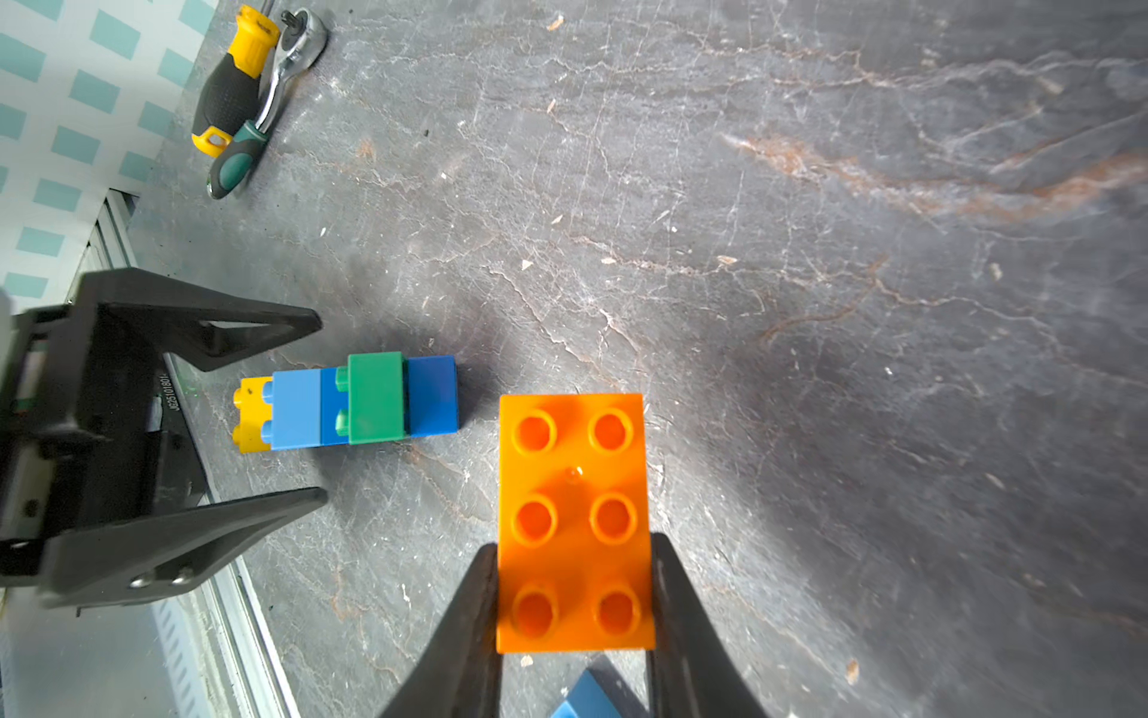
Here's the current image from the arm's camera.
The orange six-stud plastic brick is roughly 1.3 inches across.
